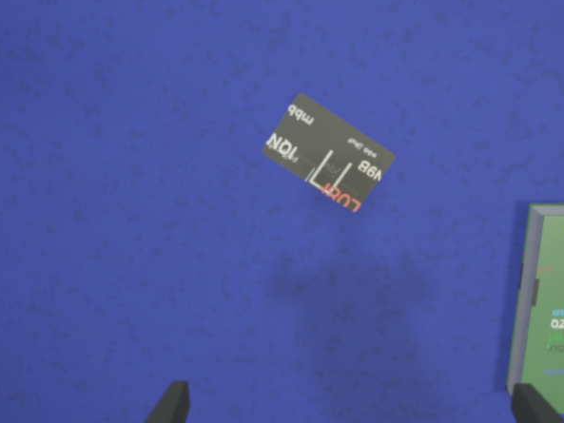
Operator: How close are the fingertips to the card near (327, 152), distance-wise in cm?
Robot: 27.3
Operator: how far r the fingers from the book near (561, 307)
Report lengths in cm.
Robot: 32.6
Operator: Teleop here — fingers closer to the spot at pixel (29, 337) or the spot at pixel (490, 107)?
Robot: spot at pixel (490, 107)
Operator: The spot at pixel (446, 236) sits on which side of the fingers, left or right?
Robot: right
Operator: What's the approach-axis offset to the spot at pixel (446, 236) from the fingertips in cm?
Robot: 27.1
